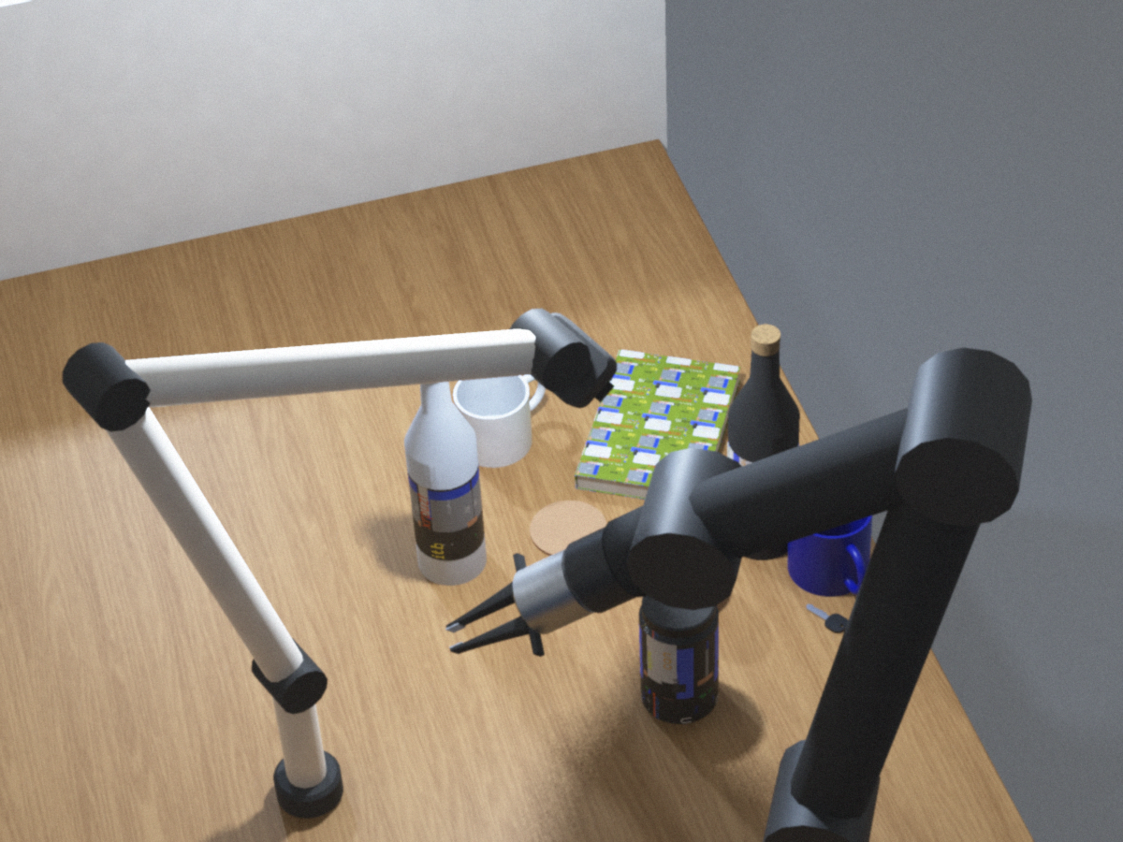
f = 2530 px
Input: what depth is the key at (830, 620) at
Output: Measured from the camera, the key at (830, 620) is 271 cm away.
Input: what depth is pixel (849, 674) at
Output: Measured from the camera, pixel (849, 674) is 219 cm away.
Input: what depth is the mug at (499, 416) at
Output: Measured from the camera, the mug at (499, 416) is 285 cm away.
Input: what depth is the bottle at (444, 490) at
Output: Measured from the camera, the bottle at (444, 490) is 267 cm away.
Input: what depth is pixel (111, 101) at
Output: Measured from the camera, pixel (111, 101) is 304 cm away.
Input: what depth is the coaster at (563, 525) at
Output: Measured from the camera, the coaster at (563, 525) is 282 cm away.
